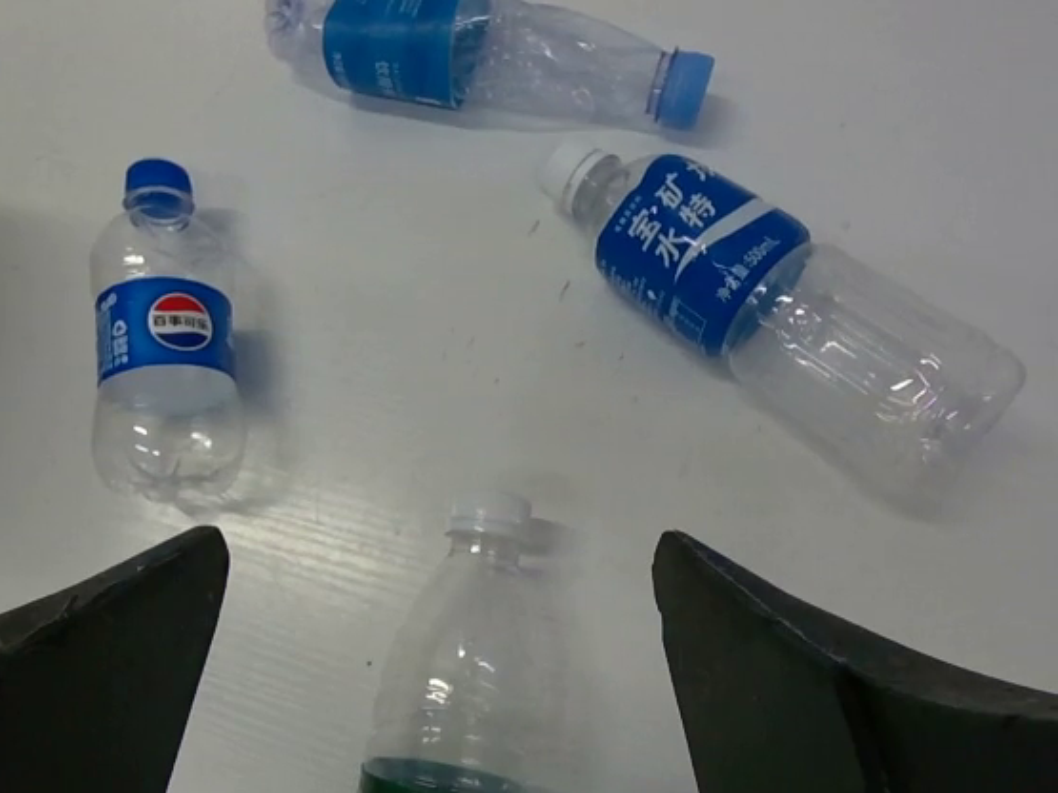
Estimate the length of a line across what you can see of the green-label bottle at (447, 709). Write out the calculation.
Real size ≈ 6.8 cm
Endpoints: (378, 696), (537, 727)
Apparent size = sqrt((537 - 378)^2 + (727 - 696)^2) = 162 px
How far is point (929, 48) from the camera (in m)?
0.374
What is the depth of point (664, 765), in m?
0.303
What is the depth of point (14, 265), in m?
0.387
